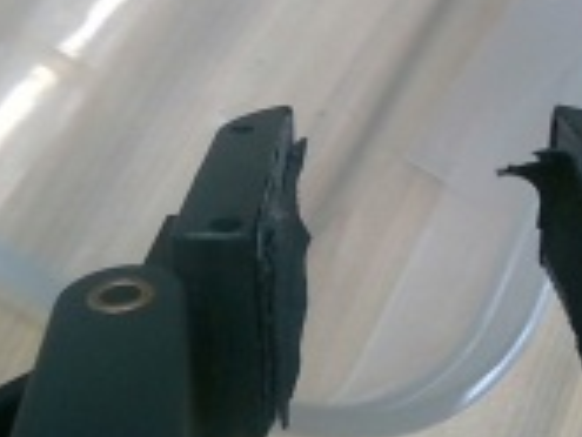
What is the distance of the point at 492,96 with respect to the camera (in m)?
0.245

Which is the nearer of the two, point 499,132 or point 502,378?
point 502,378

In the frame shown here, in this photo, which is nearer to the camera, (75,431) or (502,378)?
(75,431)

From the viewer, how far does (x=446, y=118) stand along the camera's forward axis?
0.789ft

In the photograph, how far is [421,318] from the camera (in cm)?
22.0

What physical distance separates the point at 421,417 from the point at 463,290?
39 millimetres

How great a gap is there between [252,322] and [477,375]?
150 millimetres

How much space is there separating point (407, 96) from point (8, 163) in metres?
0.119

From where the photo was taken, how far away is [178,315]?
74 millimetres

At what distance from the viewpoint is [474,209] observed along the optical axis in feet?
0.762

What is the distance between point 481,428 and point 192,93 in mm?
128

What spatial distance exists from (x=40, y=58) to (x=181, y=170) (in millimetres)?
53

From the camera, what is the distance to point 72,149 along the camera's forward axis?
0.221m

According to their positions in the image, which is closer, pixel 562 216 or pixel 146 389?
pixel 146 389

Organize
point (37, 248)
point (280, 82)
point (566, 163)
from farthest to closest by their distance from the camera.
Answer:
point (280, 82) > point (37, 248) > point (566, 163)

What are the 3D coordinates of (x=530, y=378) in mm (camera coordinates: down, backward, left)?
(47, -219, -70)

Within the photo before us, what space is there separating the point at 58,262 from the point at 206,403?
136 mm

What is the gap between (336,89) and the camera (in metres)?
0.238

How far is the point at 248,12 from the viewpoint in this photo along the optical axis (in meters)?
0.242

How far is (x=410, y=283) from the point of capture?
0.222 meters

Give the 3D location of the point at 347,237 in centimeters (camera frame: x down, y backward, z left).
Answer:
(0.6, -22.4, -1.7)

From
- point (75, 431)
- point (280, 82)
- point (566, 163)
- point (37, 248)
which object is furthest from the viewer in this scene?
point (280, 82)

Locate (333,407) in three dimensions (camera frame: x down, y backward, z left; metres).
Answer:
(0.051, -0.209, -0.012)
